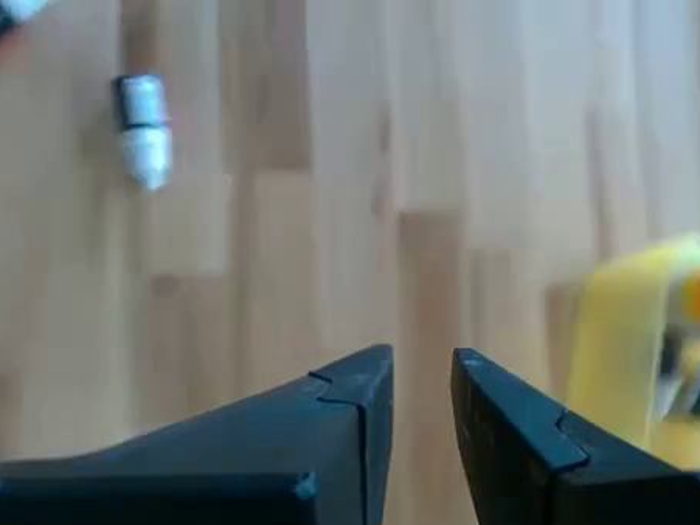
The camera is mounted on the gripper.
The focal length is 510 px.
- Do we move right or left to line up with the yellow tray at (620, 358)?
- right
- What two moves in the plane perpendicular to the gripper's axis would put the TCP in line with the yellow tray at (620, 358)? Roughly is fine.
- right 5 inches and down 3 inches
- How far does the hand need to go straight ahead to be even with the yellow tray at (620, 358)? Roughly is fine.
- approximately 6 inches
